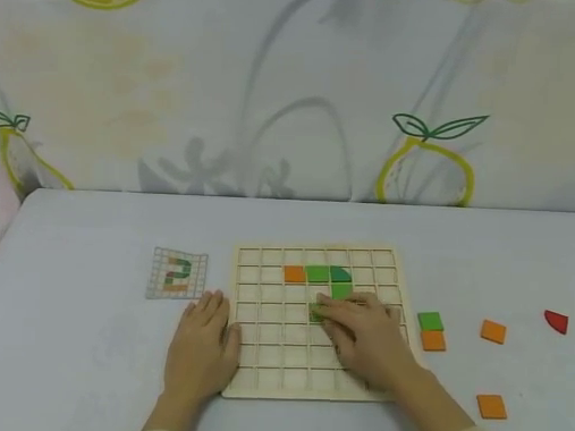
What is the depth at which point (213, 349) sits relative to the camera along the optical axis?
0.589 metres

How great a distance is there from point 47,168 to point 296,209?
365mm

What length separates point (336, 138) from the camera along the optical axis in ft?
2.260

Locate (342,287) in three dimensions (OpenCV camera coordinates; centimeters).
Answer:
(6.7, 9.6, 66.6)

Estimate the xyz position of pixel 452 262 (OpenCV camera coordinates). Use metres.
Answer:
(0.210, 0.065, 0.697)

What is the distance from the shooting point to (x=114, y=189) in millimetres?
778

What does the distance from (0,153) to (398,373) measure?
0.615 meters

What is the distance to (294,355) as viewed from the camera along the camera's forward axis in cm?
62.0

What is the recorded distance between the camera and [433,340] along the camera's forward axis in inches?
24.52

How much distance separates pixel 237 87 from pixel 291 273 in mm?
267

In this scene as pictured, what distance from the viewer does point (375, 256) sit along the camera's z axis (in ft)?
2.299

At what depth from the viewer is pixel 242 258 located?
2.335ft

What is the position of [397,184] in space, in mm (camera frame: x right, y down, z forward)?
(154, -49, 750)

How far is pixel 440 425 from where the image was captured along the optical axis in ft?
1.657

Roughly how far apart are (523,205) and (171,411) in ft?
1.776

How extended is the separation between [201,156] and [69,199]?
0.223m

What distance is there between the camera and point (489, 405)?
0.573 m
